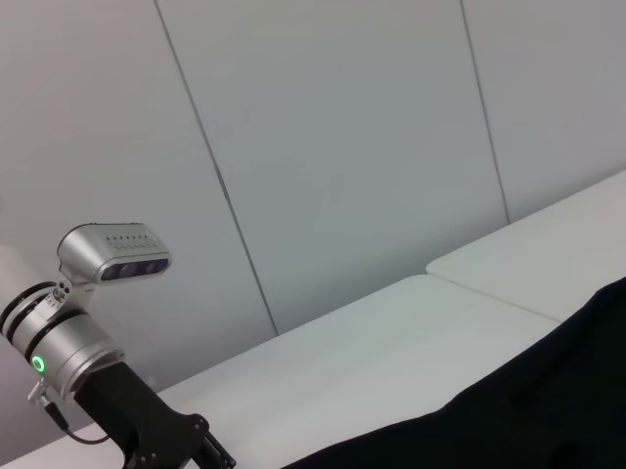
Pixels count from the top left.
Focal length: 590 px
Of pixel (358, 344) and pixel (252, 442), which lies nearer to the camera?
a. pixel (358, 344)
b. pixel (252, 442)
b. pixel (252, 442)
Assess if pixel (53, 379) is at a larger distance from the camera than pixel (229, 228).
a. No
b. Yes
a. No
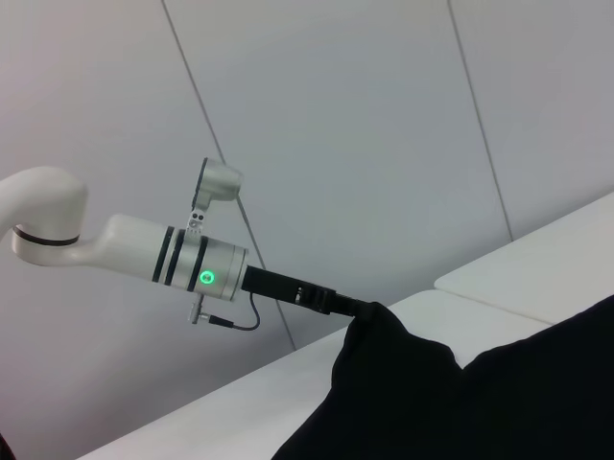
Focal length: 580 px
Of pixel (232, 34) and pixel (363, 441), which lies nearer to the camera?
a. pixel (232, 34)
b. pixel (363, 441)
b. pixel (363, 441)
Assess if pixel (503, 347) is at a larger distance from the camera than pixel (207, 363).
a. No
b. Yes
a. No
